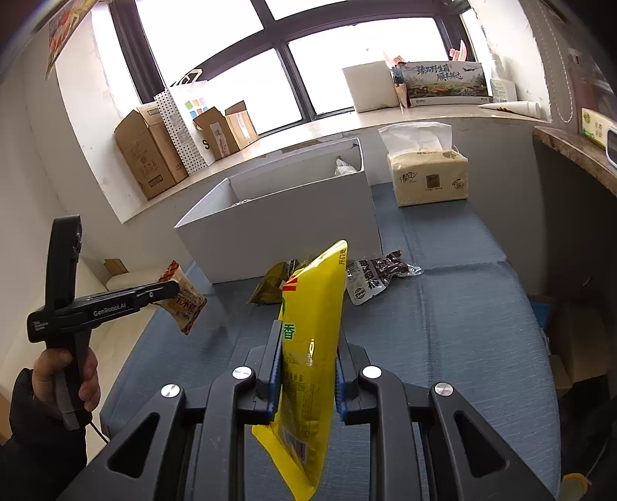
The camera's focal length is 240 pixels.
Looking at the yellow snack pouch at column 312, row 332 and the tissue pack at column 428, row 179, what sits nearer the lens is the yellow snack pouch.
The extra depth of the spot at column 192, row 113 over the spot at column 310, row 215 is 46 centimeters.
The spot at column 152, row 125 lies at roughly 66 centimeters from the camera.
Ranking the spot at column 203, row 399 and the spot at column 177, row 175 by depth, the farther comes out as the spot at column 177, row 175.
The spot at column 214, row 209 is at a depth of 43 centimeters.
From the viewpoint of this photo, the spot at column 327, row 135 is 44 centimeters away.
